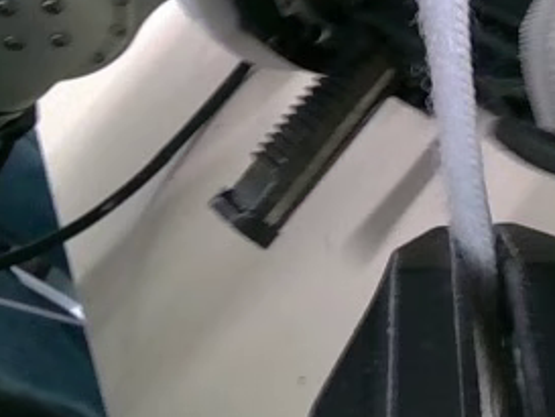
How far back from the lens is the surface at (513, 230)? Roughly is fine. 91 millimeters
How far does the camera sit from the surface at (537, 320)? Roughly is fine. 73 millimeters
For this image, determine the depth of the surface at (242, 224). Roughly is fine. 154 millimeters
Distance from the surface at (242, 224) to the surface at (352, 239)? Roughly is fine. 71 millimeters
